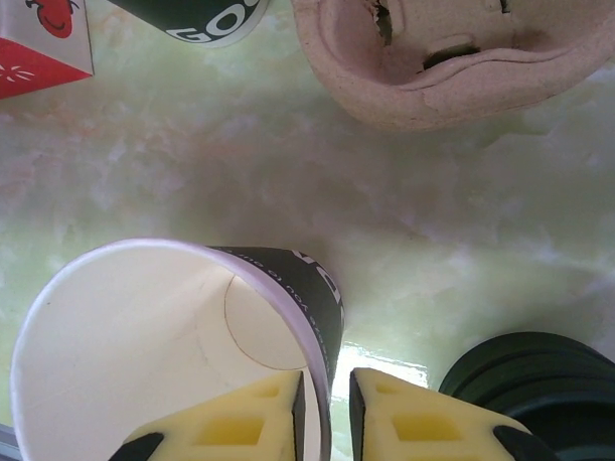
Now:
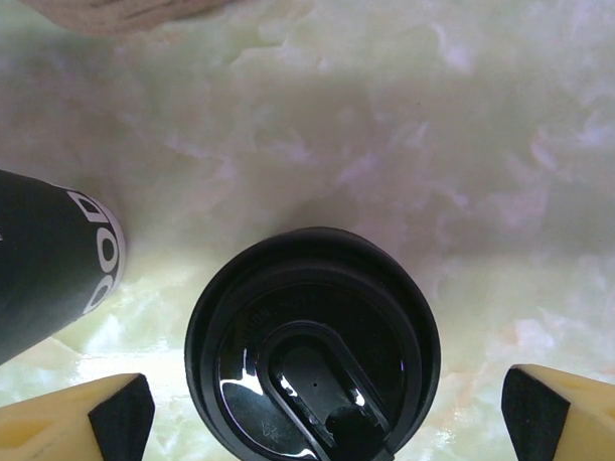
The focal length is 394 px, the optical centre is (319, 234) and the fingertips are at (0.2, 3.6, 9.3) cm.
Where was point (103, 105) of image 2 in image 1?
[342, 171]
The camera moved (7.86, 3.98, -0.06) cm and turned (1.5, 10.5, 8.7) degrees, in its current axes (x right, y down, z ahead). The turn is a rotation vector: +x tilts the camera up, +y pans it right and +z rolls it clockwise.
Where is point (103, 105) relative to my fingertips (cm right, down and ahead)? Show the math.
Same point in image 1: (342, 171)
Lens distortion: small
Without the rotation = (342, 171) rotated by (-1.5, -10.5, -8.7) degrees = (261, 184)
Disparity in x = 261 - 103 = 158 px
Pixels from centre = 261 - 319 = -58 px
Depth = (focal length × move right - pixels from centre × move ahead) / disparity = (394 × 7.86 - (-58) × (-0.06)) / 158 = (3096.84 - 3.48) / 158 = 3093.36 / 158 = 19.6 cm
Right of the camera ≈ -10.9 cm
Down from the camera ≈ -6.5 cm
Offset = (right, down, depth) - fingertips = (-10.9, -6.5, 19.6) - (0.2, 3.6, 9.3) = (-11.1, -10.1, 10.3) cm
Between the fingers? no
